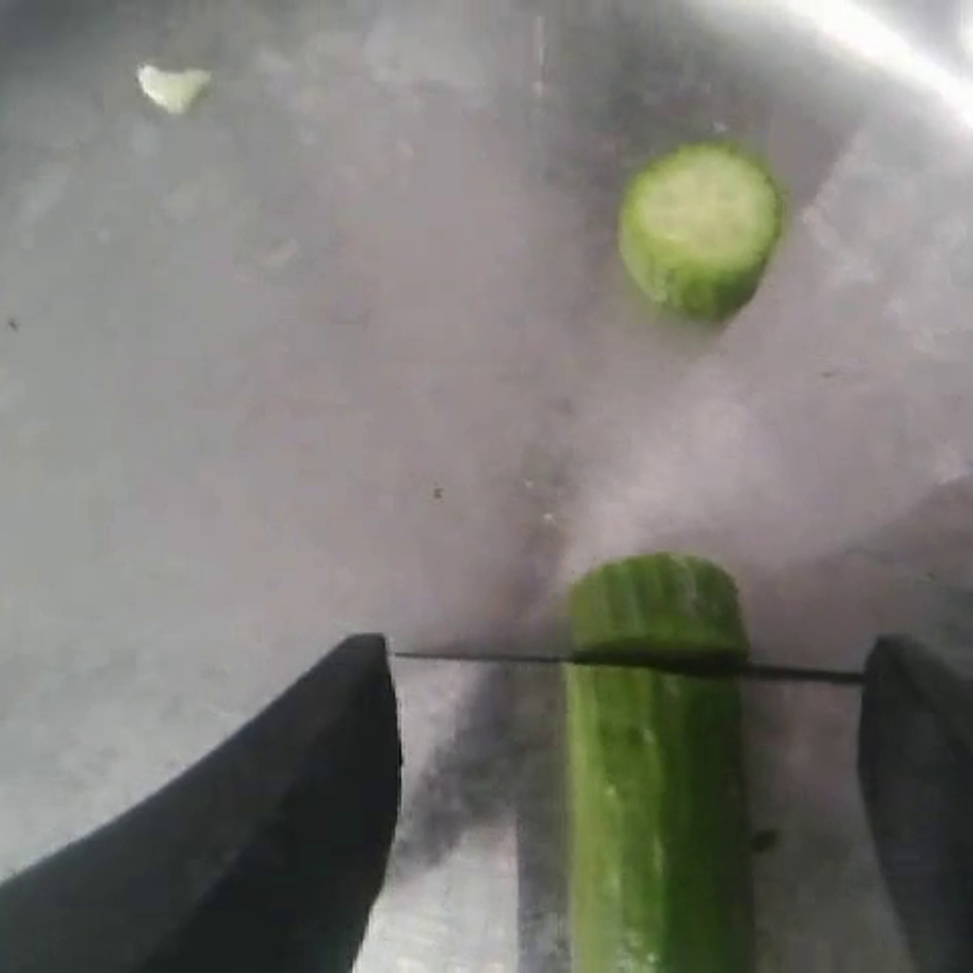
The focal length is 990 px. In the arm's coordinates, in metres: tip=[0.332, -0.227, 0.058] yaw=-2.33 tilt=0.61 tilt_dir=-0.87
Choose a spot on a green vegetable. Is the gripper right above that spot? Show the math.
Green vegetable: pixel (661, 789)
Where the gripper would land: (624, 706)
Offset right in the picture ≈ 0.005 m
Offset up in the picture ≈ -0.010 m
Picture right, in the arm's axes = (cos(yaw), sin(yaw)) = (cos(-2.33), sin(-2.33)) = (-0.688, -0.725)
Picture up, in the arm's axes = (-sin(yaw), cos(yaw)) = (0.725, -0.688)
Move = offset right × picture right + offset up × picture up = 0.005 × (-0.688, -0.725) + (-0.010) × (0.725, -0.688) = (-0.011, 0.003) m
New position = tip + move = (0.332, -0.227) + (-0.011, 0.003) = (0.321, -0.224) m
Distance to move = √((-0.011)² + 0.003²) = 0.011 m
Lined up (within 0.02 m)? 0.011 < 0.02, so yes
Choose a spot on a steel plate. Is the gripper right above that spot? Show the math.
Steel plate: pixel (276, 406)
Where the gripper would land: (624, 706)
Offset right in the picture ≈ -0.054 m
Offset up in the picture ≈ 0.047 m
Picture right, in the arm's axes = (cos(yaw), sin(yaw)) = (cos(-2.33), sin(-2.33)) = (-0.688, -0.725)
Picture up, in the arm's axes = (-sin(yaw), cos(yaw)) = (0.725, -0.688)
Move = offset right × picture right + offset up × picture up = -0.054 × (-0.688, -0.725) + 0.047 × (0.725, -0.688) = (0.071, 0.007) m
New position = tip + move = (0.332, -0.227) + (0.071, 0.007) = (0.403, -0.220) m
Distance to move = √(0.071² + 0.007²) = 0.071 m
Lined up (within 0.02 m)? 0.071 ≥ 0.02, so no
